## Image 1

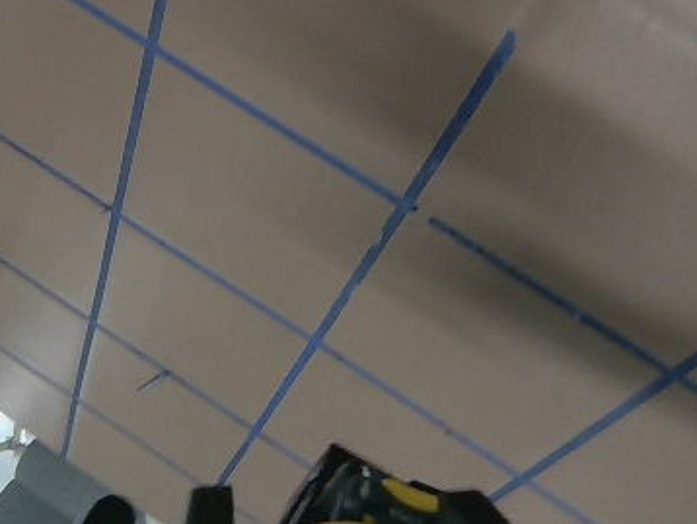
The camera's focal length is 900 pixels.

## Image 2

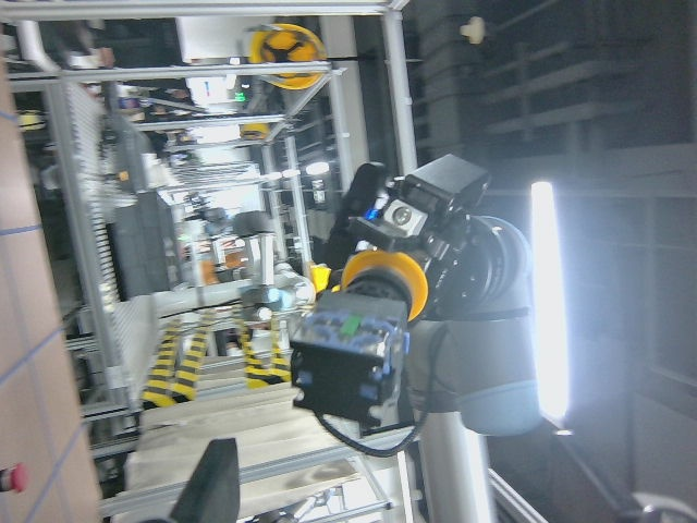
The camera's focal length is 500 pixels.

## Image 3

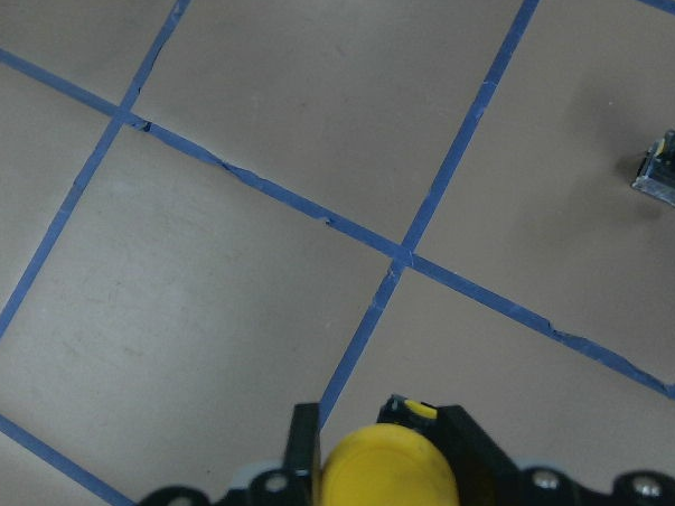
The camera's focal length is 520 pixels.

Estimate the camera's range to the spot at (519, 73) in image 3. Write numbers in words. three hundred fifty-eight millimetres
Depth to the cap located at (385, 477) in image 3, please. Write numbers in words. one hundred forty-one millimetres
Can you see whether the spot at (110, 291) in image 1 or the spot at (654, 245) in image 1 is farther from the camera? the spot at (110, 291) in image 1
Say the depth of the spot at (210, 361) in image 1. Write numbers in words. one thousand twenty-five millimetres
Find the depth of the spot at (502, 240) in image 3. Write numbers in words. three hundred forty-eight millimetres
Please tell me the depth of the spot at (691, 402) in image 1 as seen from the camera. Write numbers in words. seven hundred nineteen millimetres
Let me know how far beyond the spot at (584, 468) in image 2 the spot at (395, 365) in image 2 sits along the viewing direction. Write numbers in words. one hundred fourteen millimetres
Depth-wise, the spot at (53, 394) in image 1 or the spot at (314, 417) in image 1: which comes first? the spot at (314, 417) in image 1
